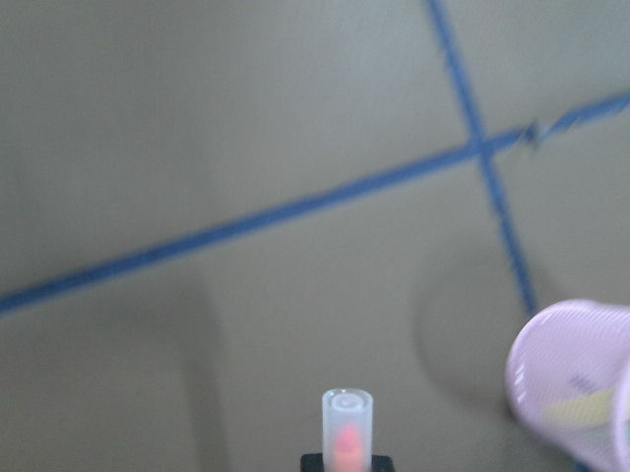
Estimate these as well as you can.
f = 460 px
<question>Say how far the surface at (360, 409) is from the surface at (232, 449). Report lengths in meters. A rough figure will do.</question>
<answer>0.14 meters</answer>
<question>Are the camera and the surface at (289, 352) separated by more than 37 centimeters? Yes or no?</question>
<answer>no</answer>
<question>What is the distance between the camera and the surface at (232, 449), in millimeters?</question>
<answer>257 millimeters</answer>
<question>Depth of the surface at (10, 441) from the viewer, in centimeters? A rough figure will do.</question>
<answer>25 centimeters</answer>
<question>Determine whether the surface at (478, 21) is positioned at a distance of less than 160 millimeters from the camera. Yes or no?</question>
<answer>no</answer>
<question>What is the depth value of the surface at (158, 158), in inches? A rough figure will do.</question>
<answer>10 inches</answer>
